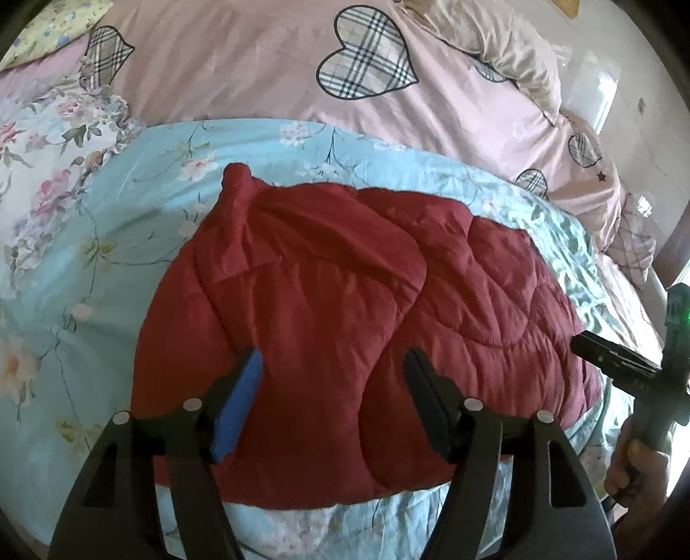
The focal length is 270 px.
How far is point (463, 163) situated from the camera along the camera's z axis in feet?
1.76

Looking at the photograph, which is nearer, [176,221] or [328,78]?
[176,221]

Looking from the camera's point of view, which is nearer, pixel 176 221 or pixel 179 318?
pixel 179 318

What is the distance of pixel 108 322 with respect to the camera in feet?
0.64

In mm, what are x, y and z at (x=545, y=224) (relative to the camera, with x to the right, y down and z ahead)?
(573, -155, 535)

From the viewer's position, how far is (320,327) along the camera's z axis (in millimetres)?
162

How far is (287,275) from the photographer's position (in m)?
0.18

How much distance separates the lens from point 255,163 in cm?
39.2

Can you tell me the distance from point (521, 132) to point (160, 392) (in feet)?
2.75

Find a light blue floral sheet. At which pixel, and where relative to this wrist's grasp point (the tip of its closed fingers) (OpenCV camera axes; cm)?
[129,223], offset (-27.9, -11.5, 14.9)

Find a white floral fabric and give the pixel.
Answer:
(43, 163)

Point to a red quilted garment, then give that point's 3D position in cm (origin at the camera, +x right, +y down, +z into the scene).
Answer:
[345, 310], at (0.8, 1.9, 17.2)

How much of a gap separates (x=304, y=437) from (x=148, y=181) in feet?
1.37

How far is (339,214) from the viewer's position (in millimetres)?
217

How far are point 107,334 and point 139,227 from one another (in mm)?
160

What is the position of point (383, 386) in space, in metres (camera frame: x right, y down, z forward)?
(0.030, 0.062, 0.147)

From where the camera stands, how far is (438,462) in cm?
12.3

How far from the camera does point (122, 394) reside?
16.6 cm

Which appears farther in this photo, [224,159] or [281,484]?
[224,159]

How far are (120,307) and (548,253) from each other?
2.553 ft
